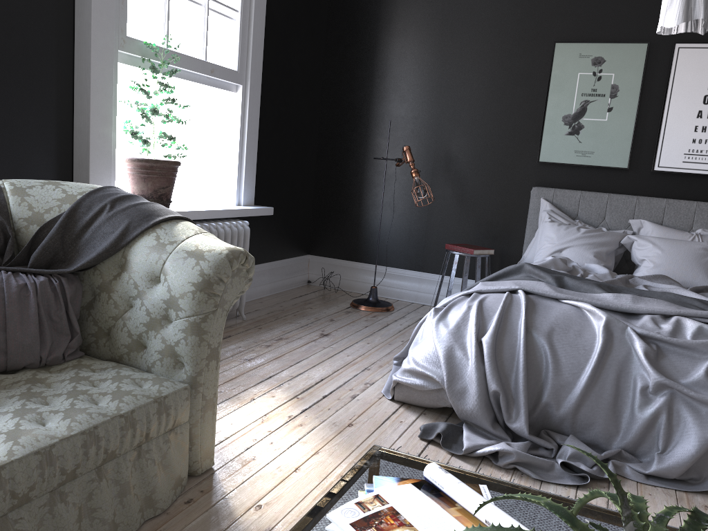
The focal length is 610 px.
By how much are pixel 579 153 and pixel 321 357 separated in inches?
122

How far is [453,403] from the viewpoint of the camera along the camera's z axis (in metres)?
3.18

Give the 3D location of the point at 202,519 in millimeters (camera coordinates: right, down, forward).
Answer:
(-553, 885, 2244)

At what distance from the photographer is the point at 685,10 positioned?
6.44ft

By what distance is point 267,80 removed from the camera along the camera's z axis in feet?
18.3

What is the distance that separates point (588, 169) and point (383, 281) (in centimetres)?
228

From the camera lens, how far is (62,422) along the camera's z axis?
1.95m

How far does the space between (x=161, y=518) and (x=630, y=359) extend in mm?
2310

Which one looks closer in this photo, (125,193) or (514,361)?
(125,193)

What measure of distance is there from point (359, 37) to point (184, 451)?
16.5 feet

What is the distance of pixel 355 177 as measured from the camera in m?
6.50

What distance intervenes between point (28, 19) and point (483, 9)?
158 inches

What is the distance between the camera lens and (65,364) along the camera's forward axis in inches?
95.2

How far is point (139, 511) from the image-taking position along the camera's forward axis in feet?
7.11

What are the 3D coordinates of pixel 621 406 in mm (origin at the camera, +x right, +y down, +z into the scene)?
(1328, 640, 3038)

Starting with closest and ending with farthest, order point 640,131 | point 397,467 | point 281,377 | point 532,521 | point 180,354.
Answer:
point 532,521 < point 397,467 < point 180,354 < point 281,377 < point 640,131

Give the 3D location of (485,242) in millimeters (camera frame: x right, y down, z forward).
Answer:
(1295, -348, 6029)

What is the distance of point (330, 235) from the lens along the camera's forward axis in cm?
669

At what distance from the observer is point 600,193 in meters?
5.43

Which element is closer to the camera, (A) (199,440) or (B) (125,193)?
(A) (199,440)

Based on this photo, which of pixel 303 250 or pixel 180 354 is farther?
pixel 303 250

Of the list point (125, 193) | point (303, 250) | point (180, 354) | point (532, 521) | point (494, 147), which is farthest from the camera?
point (303, 250)

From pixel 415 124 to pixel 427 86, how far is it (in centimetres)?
37
